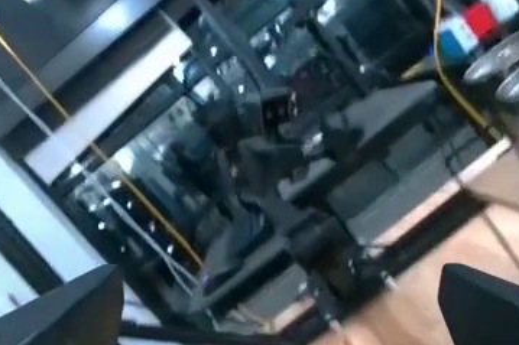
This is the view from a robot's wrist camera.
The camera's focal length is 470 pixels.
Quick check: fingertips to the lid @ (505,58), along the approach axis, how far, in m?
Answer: 0.301
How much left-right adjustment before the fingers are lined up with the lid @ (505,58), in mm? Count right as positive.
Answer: +201
